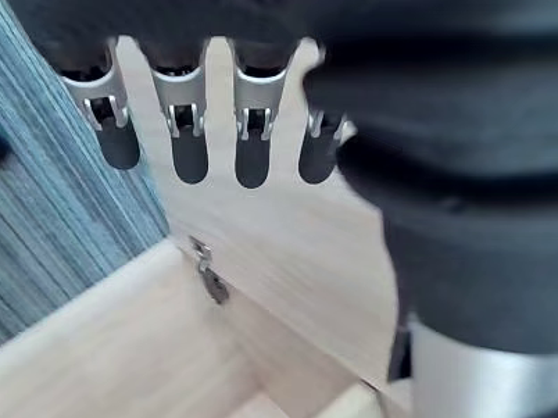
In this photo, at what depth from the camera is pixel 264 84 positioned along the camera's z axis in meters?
0.130

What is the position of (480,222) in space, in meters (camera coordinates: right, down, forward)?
(0.022, 0.002, 0.050)

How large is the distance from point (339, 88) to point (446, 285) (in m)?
0.029

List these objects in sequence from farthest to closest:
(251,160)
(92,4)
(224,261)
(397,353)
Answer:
(224,261), (251,160), (397,353), (92,4)

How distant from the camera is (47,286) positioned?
0.589m

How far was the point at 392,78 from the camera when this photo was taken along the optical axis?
0.162 feet

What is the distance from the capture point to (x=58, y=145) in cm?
57.1

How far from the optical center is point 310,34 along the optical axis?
0.059m

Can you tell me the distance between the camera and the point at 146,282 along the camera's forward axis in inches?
24.05

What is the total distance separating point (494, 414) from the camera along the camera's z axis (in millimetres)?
56

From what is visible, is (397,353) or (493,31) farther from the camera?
(397,353)

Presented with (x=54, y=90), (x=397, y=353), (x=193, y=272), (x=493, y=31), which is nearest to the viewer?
(x=493, y=31)

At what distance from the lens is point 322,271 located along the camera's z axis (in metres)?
0.308

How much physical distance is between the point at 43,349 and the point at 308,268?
44.2 centimetres

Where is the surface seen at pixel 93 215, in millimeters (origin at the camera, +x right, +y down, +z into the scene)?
(-278, 10, 612)

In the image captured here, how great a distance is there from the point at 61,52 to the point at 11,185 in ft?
1.848

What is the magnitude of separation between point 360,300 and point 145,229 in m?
0.466

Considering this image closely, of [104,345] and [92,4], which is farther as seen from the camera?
[104,345]

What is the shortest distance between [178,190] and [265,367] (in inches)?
11.47

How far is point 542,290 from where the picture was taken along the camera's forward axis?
0.047 metres

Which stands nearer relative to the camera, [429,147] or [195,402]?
[429,147]

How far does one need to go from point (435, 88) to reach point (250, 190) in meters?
0.317

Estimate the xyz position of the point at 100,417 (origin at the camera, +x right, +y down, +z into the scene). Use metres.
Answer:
(-0.274, 0.320, 0.596)
